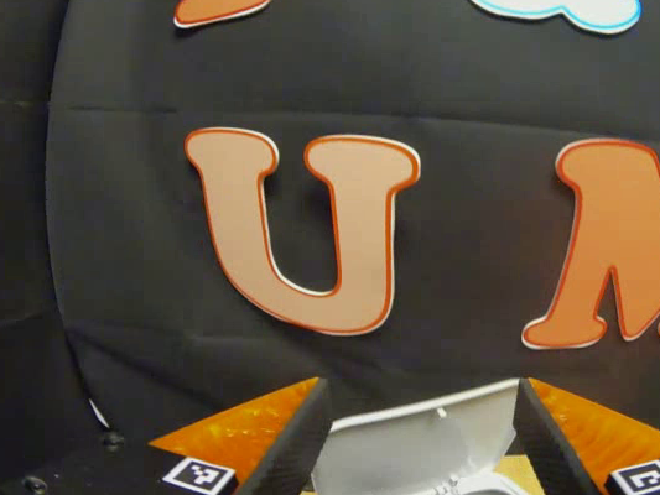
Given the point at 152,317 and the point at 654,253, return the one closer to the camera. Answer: point at 654,253
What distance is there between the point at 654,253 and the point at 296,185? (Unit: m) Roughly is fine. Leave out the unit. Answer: 0.47
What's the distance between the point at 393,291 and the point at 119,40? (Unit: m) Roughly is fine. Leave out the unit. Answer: 0.59
